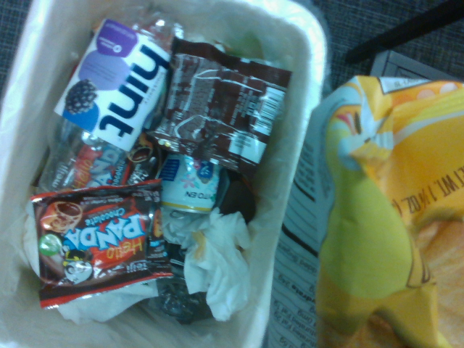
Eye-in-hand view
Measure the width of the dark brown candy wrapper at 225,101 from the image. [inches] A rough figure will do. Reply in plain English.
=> 3 inches
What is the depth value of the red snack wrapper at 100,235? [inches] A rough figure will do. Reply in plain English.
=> Estimated at 13 inches.
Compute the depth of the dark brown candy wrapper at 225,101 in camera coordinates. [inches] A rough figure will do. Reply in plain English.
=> Somewhere near 14 inches.
